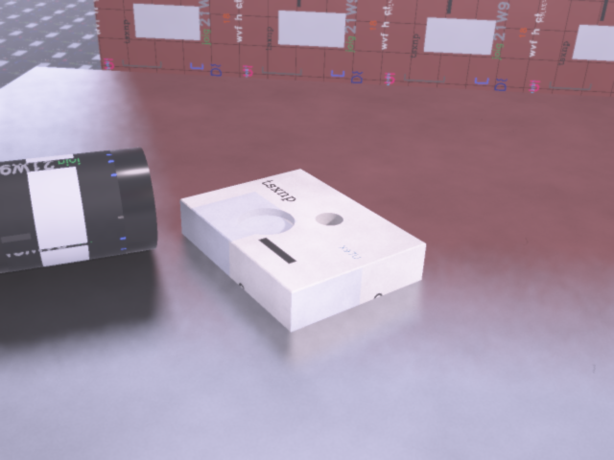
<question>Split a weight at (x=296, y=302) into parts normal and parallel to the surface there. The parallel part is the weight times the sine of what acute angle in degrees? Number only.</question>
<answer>90</answer>
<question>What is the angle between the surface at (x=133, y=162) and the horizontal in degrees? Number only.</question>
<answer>21</answer>
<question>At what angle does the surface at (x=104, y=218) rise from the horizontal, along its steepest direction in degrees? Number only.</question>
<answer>80</answer>
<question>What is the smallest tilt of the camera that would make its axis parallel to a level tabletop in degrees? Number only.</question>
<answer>28</answer>
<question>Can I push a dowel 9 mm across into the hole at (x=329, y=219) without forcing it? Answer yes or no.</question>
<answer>Yes</answer>
